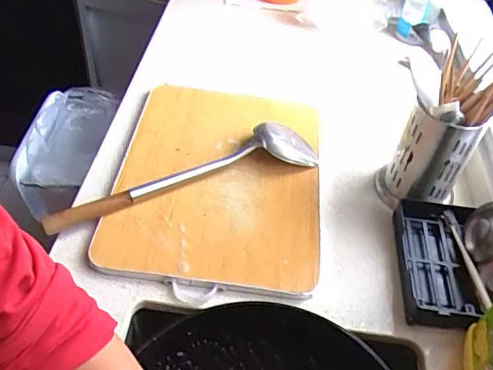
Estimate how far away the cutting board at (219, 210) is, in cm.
73.8
